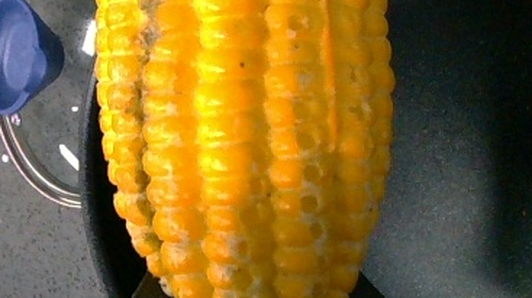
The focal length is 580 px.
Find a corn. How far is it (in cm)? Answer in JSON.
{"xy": [245, 74], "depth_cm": 7.1}
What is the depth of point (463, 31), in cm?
19.9
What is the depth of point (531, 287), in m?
0.187
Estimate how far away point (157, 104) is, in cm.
7.4
